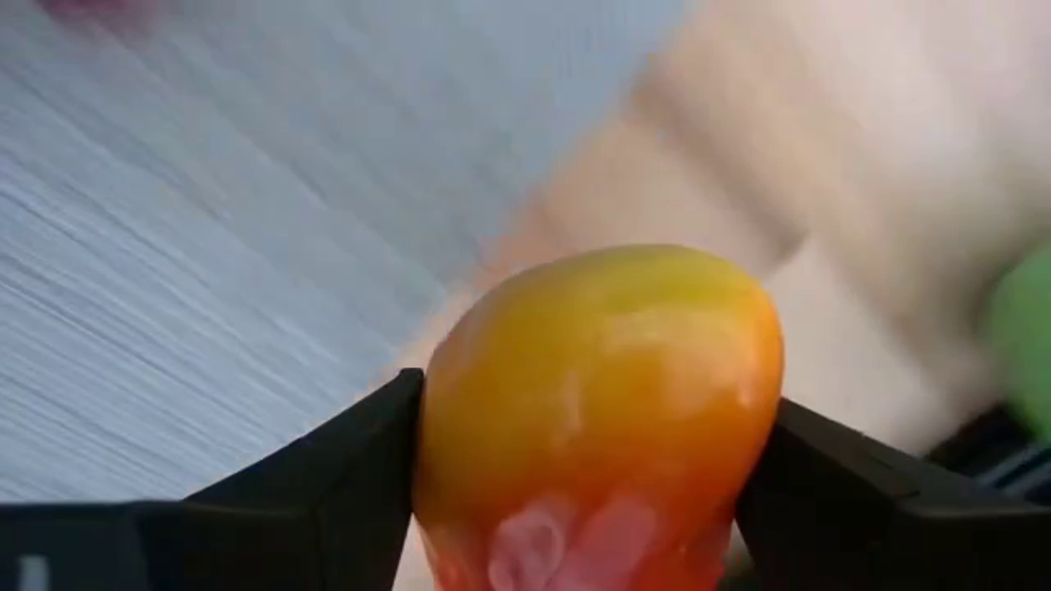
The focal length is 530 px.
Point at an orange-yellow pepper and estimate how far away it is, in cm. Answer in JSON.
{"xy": [603, 391], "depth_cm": 7.2}
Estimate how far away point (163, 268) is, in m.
0.172
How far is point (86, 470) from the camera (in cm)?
20.3
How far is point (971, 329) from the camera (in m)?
0.196
